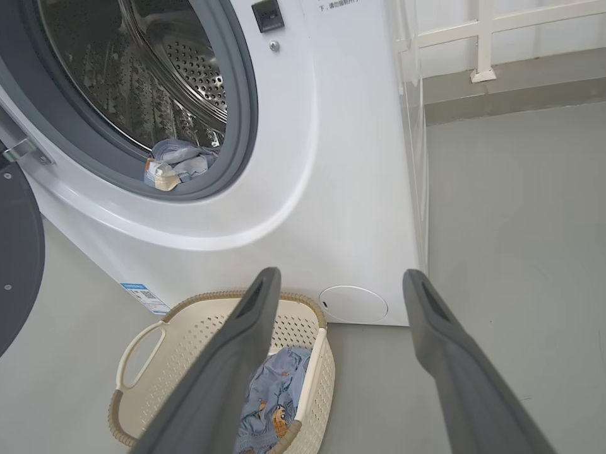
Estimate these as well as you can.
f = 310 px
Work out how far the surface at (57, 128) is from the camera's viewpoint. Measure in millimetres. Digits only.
401
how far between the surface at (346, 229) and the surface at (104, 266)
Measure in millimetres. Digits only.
474
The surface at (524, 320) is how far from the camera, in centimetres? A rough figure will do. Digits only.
42
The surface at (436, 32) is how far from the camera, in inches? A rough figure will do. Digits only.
33
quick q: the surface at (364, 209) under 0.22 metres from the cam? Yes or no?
no
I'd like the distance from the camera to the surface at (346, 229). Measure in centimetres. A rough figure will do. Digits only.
35
